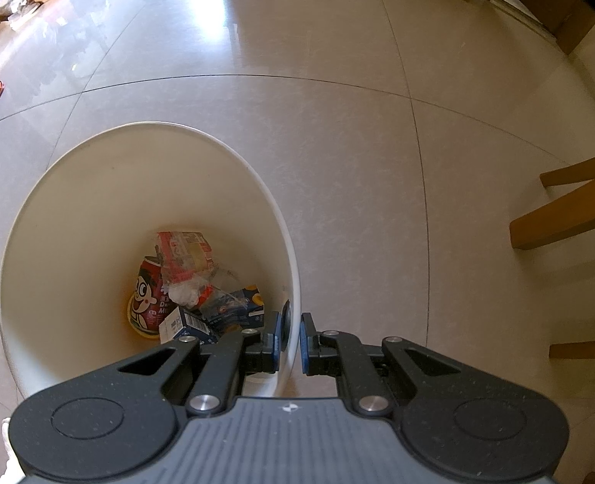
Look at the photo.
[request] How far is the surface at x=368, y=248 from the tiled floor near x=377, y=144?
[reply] 16.5 centimetres
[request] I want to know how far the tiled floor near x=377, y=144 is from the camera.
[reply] 39.8 centimetres
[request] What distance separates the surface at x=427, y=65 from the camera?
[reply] 42.4 centimetres
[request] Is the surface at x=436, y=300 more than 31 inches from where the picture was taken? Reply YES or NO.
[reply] NO
